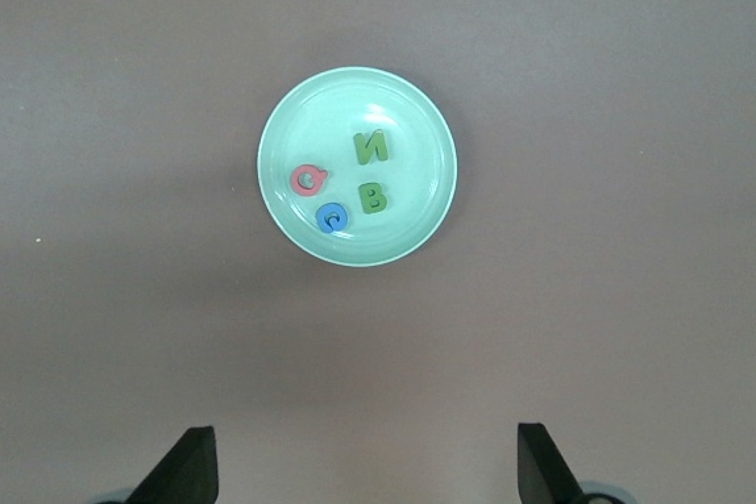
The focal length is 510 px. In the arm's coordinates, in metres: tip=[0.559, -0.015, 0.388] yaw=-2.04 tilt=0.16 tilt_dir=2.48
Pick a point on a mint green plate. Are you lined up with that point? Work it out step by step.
Mint green plate: pixel (366, 141)
Going straight down, the gripper lands at: (397, 207)
Offset right in the picture ≈ -0.030 m
Offset up in the picture ≈ 0.068 m
Picture right, in the arm's axes = (cos(yaw), sin(yaw)) = (cos(-2.04), sin(-2.04)) = (-0.452, -0.892)
Picture up, in the arm's axes = (-sin(yaw), cos(yaw)) = (0.892, -0.452)
Move = offset right × picture right + offset up × picture up = -0.030 × (-0.452, -0.892) + 0.068 × (0.892, -0.452) = (0.074, -0.004) m
New position = tip + move = (0.559, -0.015) + (0.074, -0.004) = (0.633, -0.019) m
Length of the move = √(0.074² + (-0.004)²) = 0.074 m
Lined up (within 0.02 m)? 0.074 ≥ 0.02, so no
